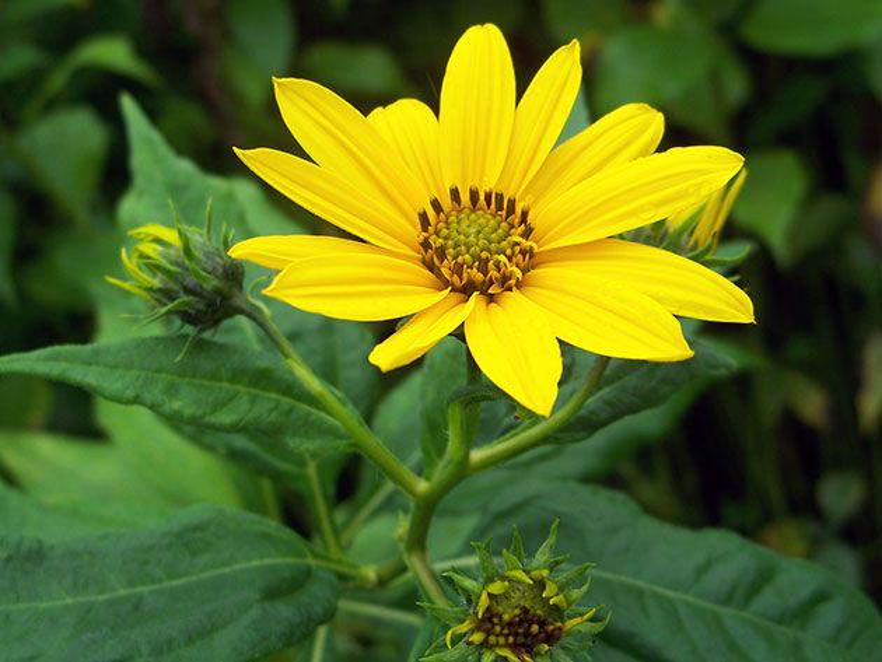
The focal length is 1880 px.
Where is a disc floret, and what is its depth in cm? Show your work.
Position in the image: (478, 241)
Edges: (420, 228), (534, 254)
Size in pixels = sqrt((534 - 420)**2 + (254 - 228)**2) = 117 px
Physical size ~ 1.7 cm
Depth = focal length * physical size / size in pixels = 1880 * 1.7 / 117 = 27.3 cm
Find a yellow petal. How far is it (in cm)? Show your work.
Position in the image: (653, 279)
Edges: (543, 251), (751, 307)
Size in pixels = sqrt((751 - 543)**2 + (307 - 251)**2) = 215 px
Physical size ~ 3.0 cm
Depth = focal length * physical size / size in pixels = 1880 * 3.0 / 215 = 26.2 cm
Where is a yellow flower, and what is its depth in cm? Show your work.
Position in the image: (494, 223)
Edges: (242, 160), (746, 298)
Size in pixels = sqrt((746 - 242)**2 + (298 - 160)**2) = 523 px
Physical size ~ 7.6 cm
Depth = focal length * physical size / size in pixels = 1880 * 7.6 / 523 = 27.3 cm
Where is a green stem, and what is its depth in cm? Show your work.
Position in the image: (433, 500)
Edges: (417, 582), (462, 403)
Size in pixels = sqrt((462 - 417)**2 + (582 - 403)**2) = 185 px
Physical size ~ 2.9 cm
Depth = focal length * physical size / size in pixels = 1880 * 2.9 / 185 = 29.5 cm
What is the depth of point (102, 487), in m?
0.41
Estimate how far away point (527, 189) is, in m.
0.28
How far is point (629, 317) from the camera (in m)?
0.26
